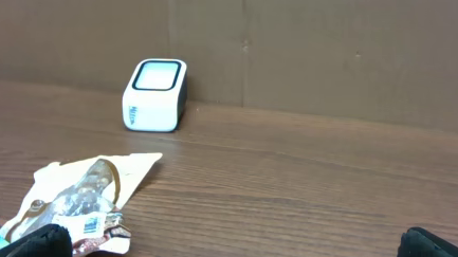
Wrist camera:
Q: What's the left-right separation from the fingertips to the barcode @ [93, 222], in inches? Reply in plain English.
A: 5.2 inches to the left, roughly.
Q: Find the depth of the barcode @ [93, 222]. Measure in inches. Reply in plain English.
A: Estimated at 12.4 inches.
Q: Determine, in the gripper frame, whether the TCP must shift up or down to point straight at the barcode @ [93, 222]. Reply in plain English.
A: Move the gripper down.
